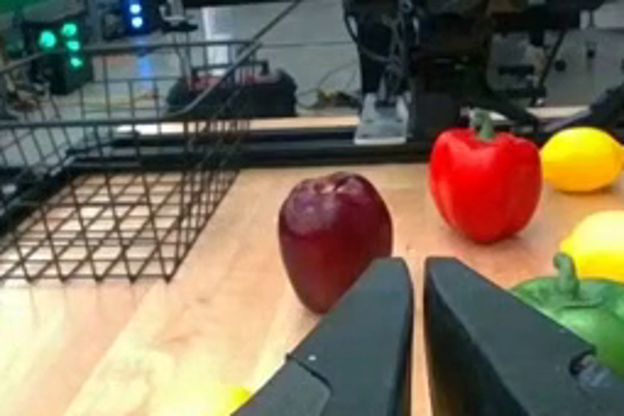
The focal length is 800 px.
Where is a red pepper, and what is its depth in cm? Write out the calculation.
Location: (488, 187)
Opposite edges: (434, 148), (533, 211)
Size in the image = sqrt((533 - 434)**2 + (211 - 148)**2) = 117 px
Actual size ~ 8.3 cm
Depth = focal length * actual size / size in the image = 800 * 8.3 / 117 = 56.8 cm
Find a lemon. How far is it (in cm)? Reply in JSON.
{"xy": [622, 248], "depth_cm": 47.2}
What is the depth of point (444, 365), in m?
0.094
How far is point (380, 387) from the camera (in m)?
0.070
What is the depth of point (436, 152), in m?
0.577
